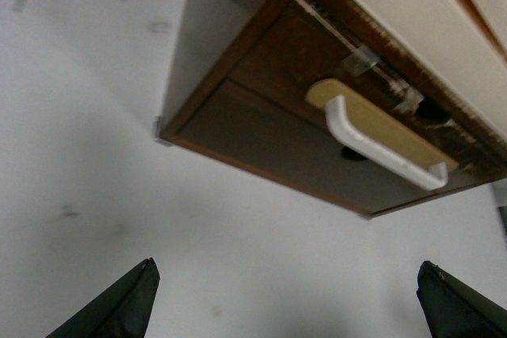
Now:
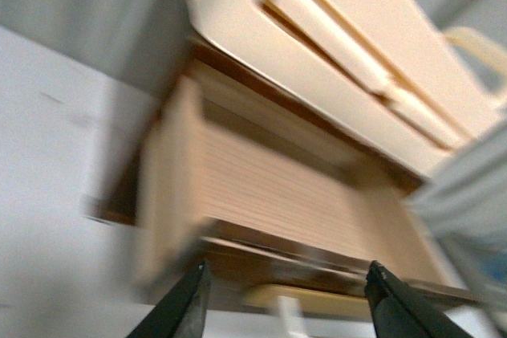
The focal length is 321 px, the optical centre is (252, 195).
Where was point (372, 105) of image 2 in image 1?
[498, 67]
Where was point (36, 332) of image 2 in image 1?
[96, 261]
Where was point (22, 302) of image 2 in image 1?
[84, 231]
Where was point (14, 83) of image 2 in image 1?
out of view
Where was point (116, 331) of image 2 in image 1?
[166, 267]
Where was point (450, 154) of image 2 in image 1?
out of view
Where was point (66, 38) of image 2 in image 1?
out of view
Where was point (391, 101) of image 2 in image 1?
out of view
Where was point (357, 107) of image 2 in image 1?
[475, 68]
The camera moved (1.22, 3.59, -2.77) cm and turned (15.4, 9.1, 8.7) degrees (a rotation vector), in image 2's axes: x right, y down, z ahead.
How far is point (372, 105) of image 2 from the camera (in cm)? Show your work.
Same point in image 1: (498, 67)
Lens distortion: small
Corrected for the turn = (498, 67) rotated by (-15.4, -9.1, -8.7) degrees = (399, 140)
Shift in y = 140 - 105 = 35 px
Pixels from centre = 140 - 195 = -55 px
Depth = (focal length * move down - pixels from centre * move ahead) / shift = (321 * 3.59 - (-55) * (-2.77)) / 35 = (1152.39 - 152.35) / 35 = 1000.04 / 35 = 28.6 cm
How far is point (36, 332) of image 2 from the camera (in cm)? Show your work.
Same point in image 1: (96, 261)
Lens distortion: small
Corrected for the turn = (96, 261) rotated by (-15.4, -9.1, -8.7) degrees = (25, 405)
Shift in y = 405 - 332 = 73 px
Pixels from centre = 405 - 195 = 210 px
Depth = (focal length * move down - pixels from centre * move ahead) / shift = (321 * 3.59 - 210 * (-2.77)) / 73 = (1152.39 - (-581.7)) / 73 = 1734.09 / 73 = 23.8 cm
